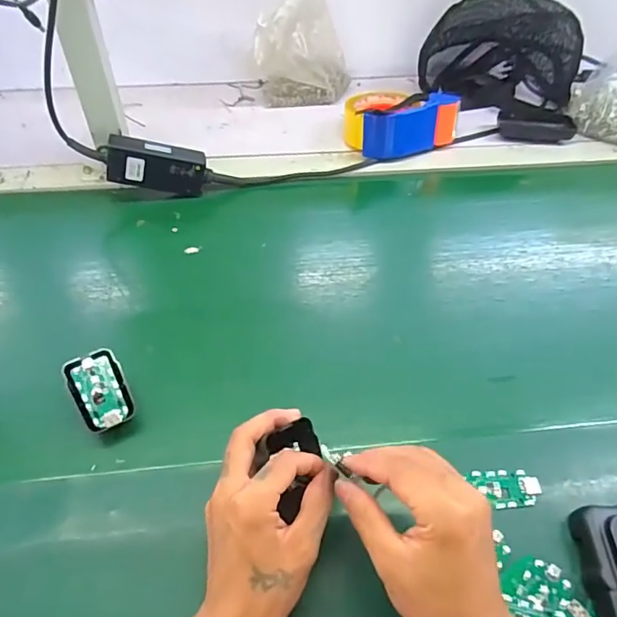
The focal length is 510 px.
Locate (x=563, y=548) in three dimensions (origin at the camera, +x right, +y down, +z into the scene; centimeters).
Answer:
(19.8, 18.7, 38.7)

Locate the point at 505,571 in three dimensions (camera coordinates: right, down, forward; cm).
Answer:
(14.6, 19.6, 36.9)

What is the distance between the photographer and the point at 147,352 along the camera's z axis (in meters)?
0.501

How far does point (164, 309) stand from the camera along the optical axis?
53.6cm

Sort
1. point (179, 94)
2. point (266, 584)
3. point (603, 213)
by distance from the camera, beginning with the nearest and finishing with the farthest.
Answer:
point (266, 584) → point (603, 213) → point (179, 94)

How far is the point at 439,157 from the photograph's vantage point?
2.368 ft

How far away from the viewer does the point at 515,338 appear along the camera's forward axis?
52.6cm

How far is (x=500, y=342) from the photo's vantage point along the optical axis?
52.2cm

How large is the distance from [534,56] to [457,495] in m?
0.836

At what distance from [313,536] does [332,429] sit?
167mm

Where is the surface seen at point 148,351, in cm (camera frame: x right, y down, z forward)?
(-15.9, 4.3, 50.3)

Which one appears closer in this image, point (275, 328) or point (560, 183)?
point (275, 328)

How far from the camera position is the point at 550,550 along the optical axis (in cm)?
39.0

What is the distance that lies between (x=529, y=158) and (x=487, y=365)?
39.2cm

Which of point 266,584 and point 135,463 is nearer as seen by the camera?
point 266,584

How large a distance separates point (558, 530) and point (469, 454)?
89 mm

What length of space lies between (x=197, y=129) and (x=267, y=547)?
2.114 feet

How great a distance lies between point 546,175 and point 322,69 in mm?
374

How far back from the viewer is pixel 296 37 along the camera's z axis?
0.757 m

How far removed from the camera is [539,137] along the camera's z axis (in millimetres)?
757

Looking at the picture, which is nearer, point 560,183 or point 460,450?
point 460,450

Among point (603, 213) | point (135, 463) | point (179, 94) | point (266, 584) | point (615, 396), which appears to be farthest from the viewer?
point (179, 94)

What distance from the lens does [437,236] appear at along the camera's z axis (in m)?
0.634
